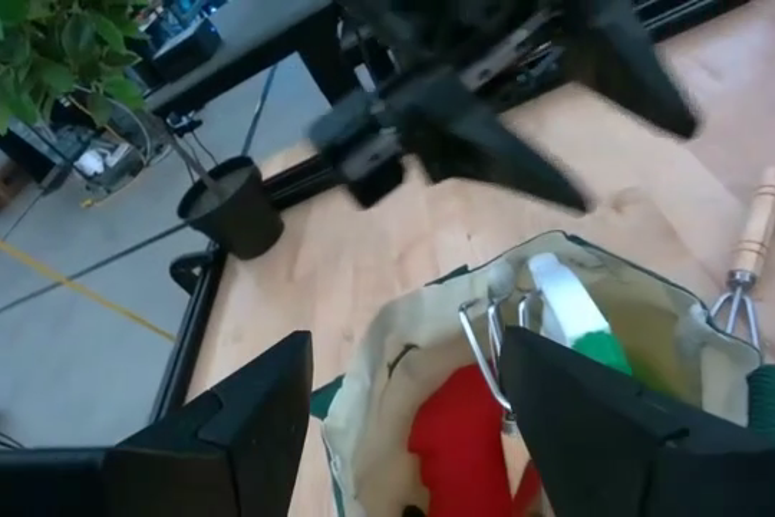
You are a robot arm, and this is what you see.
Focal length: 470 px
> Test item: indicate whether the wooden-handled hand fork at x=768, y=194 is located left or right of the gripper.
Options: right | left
right
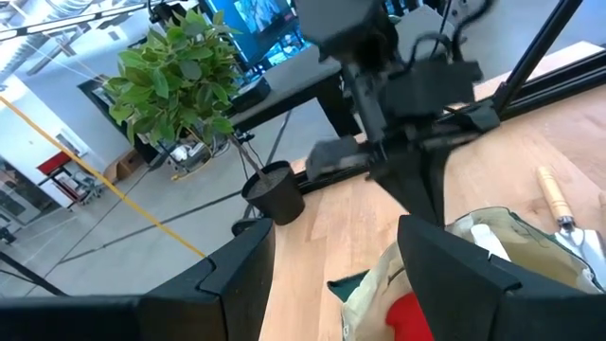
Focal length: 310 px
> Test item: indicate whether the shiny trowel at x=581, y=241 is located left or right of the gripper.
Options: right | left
right
